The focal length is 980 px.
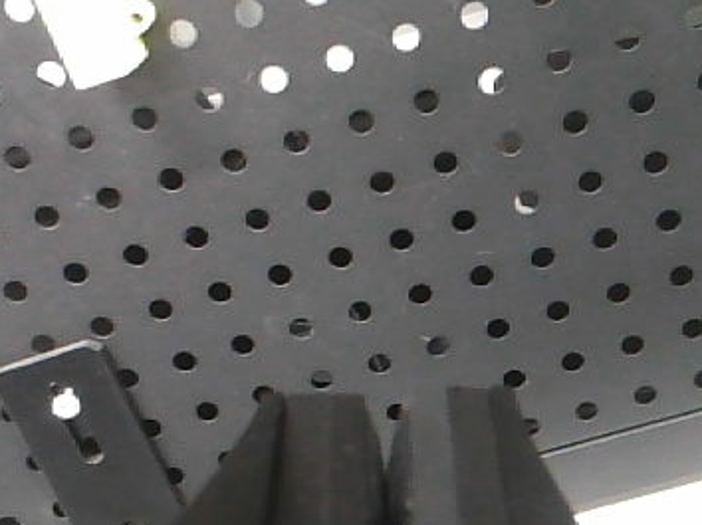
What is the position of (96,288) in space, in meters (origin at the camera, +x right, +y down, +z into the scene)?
(-0.062, 0.006, 0.243)

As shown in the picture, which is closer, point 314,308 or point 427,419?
point 427,419

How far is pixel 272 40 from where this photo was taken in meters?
0.216

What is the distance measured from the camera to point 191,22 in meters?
0.214

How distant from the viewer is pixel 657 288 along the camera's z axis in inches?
9.53

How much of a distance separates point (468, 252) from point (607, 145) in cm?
4.2

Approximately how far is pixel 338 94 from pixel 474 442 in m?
0.139

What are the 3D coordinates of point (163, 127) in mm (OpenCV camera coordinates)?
(-43, -31, 224)

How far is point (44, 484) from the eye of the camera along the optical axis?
0.267 metres

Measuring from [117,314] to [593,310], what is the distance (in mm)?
119

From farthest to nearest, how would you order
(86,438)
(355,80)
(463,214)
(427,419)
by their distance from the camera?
(86,438) > (463,214) > (355,80) > (427,419)

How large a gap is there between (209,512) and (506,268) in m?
0.166

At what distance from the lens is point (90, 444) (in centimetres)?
26.3

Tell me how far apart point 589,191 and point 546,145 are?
0.69 inches

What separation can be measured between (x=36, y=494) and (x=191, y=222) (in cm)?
9.1

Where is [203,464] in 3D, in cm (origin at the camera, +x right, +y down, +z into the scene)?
(-3.9, 5.3, 26.4)

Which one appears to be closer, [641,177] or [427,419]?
[427,419]

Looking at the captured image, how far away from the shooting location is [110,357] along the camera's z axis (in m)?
0.250

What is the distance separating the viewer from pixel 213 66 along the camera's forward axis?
21.8 cm

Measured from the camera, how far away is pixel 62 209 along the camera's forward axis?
0.234 m

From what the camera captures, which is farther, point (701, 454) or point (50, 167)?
point (701, 454)

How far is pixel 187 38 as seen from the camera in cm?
21.8

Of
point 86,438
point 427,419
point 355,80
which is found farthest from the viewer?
point 86,438
